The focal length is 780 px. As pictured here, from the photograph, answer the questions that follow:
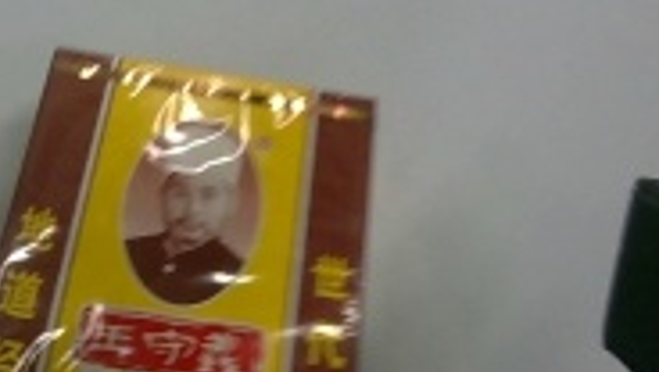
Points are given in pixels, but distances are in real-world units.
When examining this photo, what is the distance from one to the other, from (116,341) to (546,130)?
105 millimetres

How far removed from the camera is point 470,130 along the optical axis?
0.556 feet

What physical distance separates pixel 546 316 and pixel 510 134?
3.9 centimetres

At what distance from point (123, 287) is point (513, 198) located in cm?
8.5

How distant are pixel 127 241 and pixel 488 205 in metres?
0.077

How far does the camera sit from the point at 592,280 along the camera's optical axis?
16.0cm

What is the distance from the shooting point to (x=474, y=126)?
0.170 meters

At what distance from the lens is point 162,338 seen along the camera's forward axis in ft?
0.371

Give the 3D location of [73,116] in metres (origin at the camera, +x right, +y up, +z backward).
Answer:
(-0.043, 0.012, -0.125)

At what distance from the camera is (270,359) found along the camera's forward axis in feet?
0.379

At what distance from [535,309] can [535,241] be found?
14 mm

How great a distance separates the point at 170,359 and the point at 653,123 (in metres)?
0.122

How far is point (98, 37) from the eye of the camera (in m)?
0.160

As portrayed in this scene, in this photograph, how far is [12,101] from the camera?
0.491 ft

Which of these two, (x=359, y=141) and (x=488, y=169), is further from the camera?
(x=488, y=169)

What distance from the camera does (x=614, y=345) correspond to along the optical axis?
3.92 inches

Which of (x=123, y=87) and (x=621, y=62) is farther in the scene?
(x=621, y=62)

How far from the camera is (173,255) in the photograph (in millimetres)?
119

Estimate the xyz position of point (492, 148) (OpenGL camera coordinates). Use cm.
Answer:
(3.3, 0.8, -16.9)

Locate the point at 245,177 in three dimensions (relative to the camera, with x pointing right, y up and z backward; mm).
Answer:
(-14, 1, -127)
